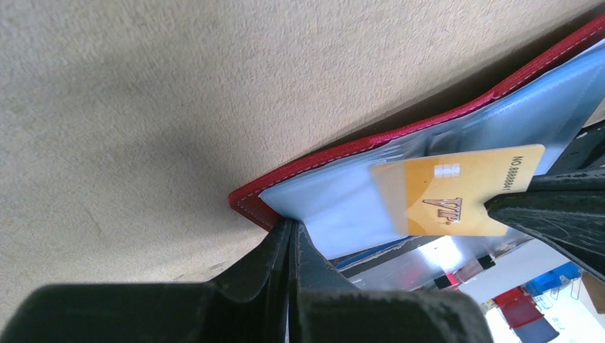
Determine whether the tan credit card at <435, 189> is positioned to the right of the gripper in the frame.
Yes.

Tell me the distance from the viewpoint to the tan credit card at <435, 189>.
12.5cm.

